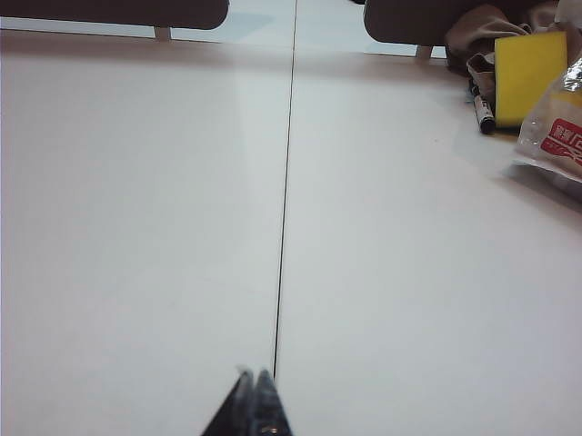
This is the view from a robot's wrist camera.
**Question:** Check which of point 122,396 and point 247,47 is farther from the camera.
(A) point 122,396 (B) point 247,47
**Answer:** B

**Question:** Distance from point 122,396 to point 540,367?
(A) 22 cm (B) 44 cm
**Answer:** A

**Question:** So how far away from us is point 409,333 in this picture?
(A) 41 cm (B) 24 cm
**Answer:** B

